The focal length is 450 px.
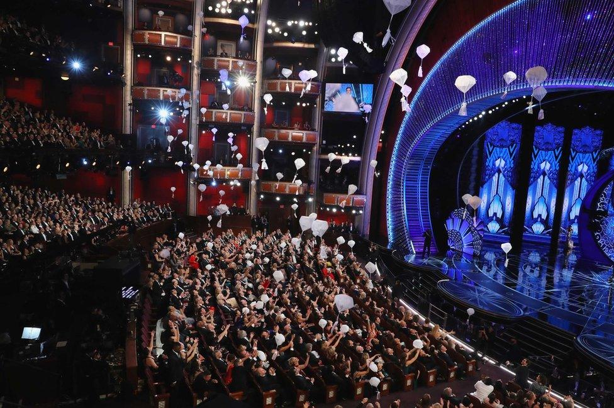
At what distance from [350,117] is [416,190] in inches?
311

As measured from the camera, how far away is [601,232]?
65.9 ft

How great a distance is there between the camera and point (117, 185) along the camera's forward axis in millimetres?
26125

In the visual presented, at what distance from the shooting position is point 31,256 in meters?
12.7

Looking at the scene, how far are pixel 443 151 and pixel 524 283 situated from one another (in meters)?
7.45

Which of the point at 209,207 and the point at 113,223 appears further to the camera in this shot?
the point at 209,207

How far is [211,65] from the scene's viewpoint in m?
26.6

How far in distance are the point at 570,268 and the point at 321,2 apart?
1466 cm

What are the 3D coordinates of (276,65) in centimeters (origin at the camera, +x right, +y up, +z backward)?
(-199, 906, -2948)

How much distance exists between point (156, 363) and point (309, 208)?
63.2 feet

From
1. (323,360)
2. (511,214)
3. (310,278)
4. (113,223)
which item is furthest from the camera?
(511,214)

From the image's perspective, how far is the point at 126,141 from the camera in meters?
25.6

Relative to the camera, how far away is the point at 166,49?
25875mm

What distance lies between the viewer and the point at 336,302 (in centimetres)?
1092

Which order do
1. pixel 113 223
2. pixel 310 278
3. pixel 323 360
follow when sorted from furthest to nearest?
1. pixel 113 223
2. pixel 310 278
3. pixel 323 360

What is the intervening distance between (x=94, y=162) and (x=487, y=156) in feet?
68.2

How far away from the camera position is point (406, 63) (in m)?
22.4

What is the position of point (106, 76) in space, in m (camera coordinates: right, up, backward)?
(-10.54, 6.72, -23.78)

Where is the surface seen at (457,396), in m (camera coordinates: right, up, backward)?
(3.41, -4.36, -10.23)

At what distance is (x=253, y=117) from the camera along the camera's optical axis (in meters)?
27.3

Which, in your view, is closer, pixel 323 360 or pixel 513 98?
pixel 323 360

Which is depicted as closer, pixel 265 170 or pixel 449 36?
pixel 449 36

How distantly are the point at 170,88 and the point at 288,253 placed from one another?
13269mm
